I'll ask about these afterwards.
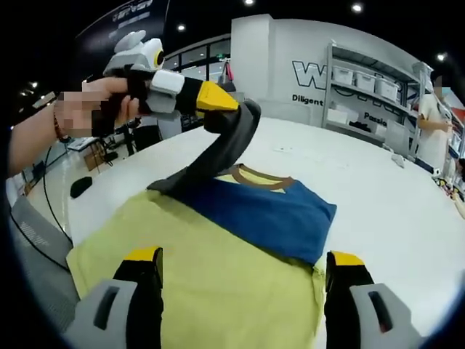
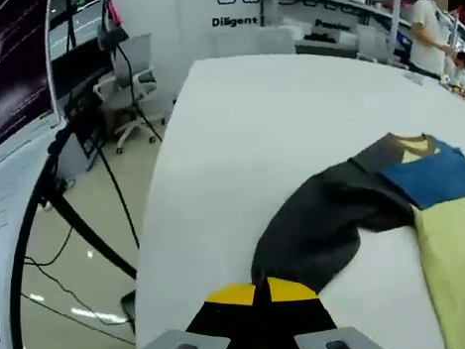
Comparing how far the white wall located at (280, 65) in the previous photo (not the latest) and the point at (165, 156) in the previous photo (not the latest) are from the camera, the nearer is the point at (165, 156) in the previous photo (not the latest).
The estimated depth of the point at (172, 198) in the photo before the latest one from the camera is 0.267 m.
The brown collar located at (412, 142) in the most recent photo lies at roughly 0.297 m from the camera.
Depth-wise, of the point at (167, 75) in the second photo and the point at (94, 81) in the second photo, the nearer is the point at (94, 81) in the second photo.
